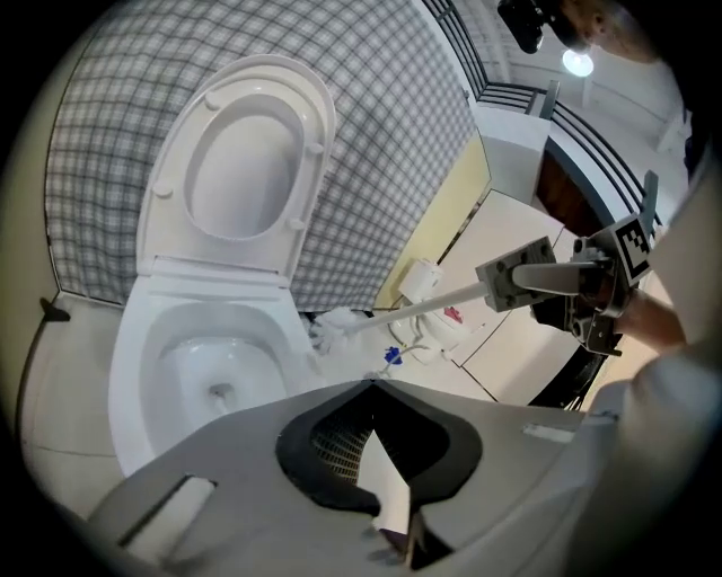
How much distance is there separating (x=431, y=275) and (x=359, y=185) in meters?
0.822

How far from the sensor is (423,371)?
1.184 m

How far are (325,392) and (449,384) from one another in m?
1.486

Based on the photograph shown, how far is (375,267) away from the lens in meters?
1.158

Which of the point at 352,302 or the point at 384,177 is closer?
the point at 384,177

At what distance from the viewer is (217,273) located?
0.314 meters

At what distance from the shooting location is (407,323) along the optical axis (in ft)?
4.613

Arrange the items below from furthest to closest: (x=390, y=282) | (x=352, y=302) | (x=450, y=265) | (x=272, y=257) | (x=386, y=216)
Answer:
(x=450, y=265)
(x=390, y=282)
(x=352, y=302)
(x=386, y=216)
(x=272, y=257)

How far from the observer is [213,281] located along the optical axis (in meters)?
0.305

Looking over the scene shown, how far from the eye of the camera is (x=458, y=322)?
1.086 meters

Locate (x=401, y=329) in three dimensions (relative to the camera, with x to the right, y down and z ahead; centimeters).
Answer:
(31.9, 33.6, 141.8)

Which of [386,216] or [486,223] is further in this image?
[486,223]

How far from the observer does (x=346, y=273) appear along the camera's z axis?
1029mm

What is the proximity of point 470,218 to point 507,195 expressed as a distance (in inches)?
19.05

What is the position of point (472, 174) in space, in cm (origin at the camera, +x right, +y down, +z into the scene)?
(91.9, -99.2, 113.7)

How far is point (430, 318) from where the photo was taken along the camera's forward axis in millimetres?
1175

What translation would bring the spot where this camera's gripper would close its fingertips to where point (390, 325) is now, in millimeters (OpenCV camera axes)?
(230, 251, 1354)

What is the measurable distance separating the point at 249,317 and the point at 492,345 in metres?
1.856

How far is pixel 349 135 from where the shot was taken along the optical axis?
1.757 feet

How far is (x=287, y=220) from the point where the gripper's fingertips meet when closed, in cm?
39.6

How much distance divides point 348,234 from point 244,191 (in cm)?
57.6

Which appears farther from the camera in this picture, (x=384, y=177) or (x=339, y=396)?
(x=384, y=177)

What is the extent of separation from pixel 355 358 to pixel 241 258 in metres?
0.815

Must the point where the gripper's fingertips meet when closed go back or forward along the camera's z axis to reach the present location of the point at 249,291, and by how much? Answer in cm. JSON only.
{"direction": "forward", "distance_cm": 24.8}

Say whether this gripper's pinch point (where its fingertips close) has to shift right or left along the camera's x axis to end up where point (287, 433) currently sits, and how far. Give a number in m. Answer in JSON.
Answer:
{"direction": "left", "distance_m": 0.036}

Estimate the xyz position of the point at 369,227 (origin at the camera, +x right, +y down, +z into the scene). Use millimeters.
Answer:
(31, -351, 907)

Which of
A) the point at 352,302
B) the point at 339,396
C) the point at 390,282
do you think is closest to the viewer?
the point at 339,396
